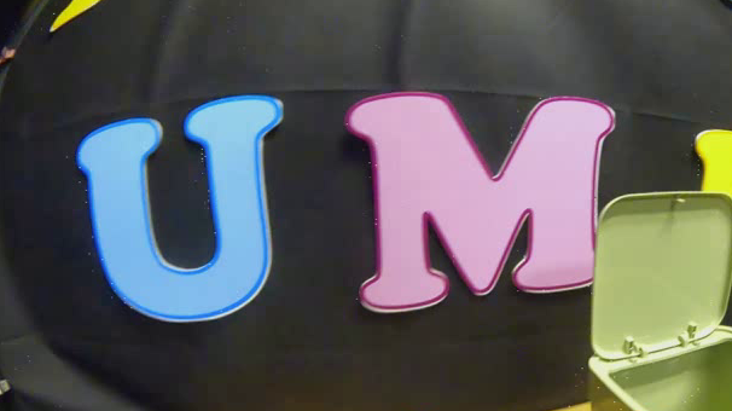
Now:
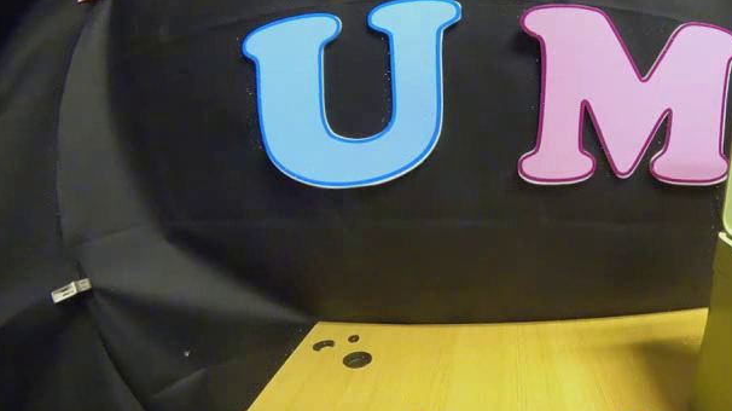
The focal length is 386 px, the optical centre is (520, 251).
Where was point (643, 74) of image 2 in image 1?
[494, 171]
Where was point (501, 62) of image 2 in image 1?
[335, 168]
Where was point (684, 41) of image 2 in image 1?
[543, 123]
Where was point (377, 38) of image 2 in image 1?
[195, 149]
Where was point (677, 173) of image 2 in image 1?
[544, 280]
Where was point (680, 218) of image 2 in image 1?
[556, 323]
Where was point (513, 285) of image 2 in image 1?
[383, 408]
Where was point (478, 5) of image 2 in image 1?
[304, 101]
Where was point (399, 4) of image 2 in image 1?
[217, 105]
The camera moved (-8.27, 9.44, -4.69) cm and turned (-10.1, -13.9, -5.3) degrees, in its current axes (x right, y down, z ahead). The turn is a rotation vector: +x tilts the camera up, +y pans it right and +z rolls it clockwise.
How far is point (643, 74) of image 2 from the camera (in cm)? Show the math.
Match in image 1: (494, 171)
Lens distortion: too large to triangulate
Depth ≈ 47.8 cm
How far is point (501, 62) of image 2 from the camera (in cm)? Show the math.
Match in image 1: (335, 168)
Lens distortion: too large to triangulate
Depth ≈ 45.4 cm
